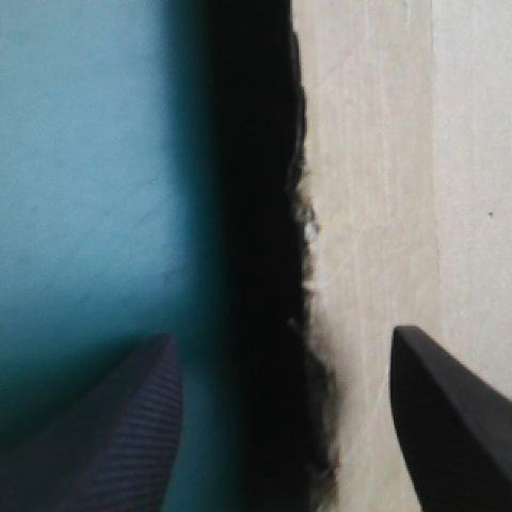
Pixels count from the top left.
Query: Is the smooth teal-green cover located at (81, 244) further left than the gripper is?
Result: Yes
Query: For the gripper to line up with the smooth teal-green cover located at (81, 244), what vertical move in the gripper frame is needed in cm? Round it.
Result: Up 3 centimetres
